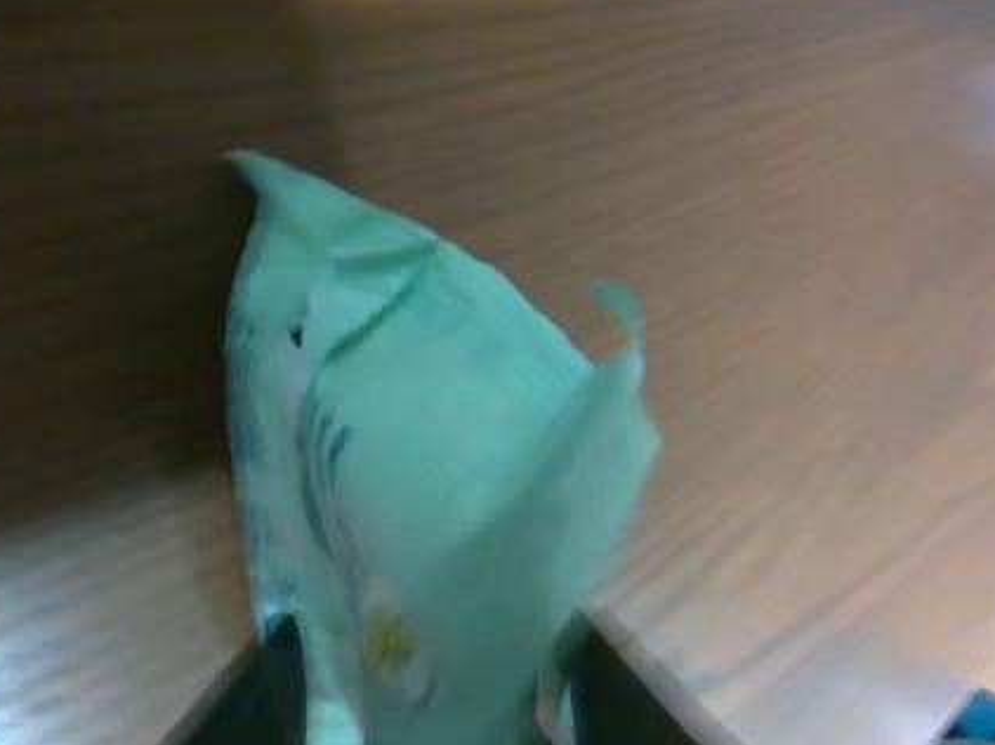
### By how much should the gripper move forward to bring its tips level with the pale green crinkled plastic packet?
1.4 centimeters.

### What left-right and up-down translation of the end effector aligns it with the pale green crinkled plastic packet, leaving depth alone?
0.4 centimeters to the right, then 2.4 centimeters up.

